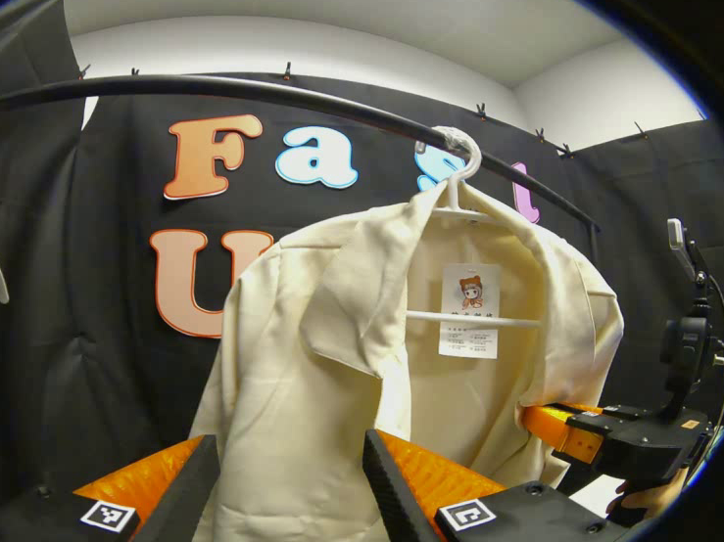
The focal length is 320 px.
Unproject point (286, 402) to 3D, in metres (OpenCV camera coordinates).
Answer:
(-0.063, 0.133, 0.249)

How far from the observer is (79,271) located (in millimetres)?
618

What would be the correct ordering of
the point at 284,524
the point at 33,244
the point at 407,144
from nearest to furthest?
the point at 284,524 < the point at 33,244 < the point at 407,144

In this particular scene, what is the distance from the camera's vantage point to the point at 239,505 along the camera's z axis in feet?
0.699

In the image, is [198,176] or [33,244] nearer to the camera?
[33,244]

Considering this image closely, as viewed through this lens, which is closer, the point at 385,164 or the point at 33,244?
the point at 33,244

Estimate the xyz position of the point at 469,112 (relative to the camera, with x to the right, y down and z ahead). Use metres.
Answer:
(0.500, -0.759, 1.128)

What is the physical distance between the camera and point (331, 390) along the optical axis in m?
0.255

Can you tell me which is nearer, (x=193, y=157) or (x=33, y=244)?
(x=33, y=244)

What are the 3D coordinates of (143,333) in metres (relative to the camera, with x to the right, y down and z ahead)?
(-0.629, 0.200, 0.732)

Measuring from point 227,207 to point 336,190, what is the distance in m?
0.323

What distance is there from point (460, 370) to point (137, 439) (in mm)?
1028

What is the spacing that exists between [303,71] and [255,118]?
42.3 cm

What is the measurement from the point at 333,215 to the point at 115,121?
0.850m

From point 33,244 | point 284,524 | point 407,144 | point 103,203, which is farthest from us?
point 407,144

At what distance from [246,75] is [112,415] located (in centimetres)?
144.9

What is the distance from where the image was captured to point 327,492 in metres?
0.238

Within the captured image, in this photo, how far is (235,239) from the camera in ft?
2.595

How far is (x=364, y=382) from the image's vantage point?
0.835ft

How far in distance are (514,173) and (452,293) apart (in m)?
0.217

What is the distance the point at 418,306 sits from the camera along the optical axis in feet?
0.916

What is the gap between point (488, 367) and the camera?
26.2cm

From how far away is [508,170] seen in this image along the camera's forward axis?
1.136 feet
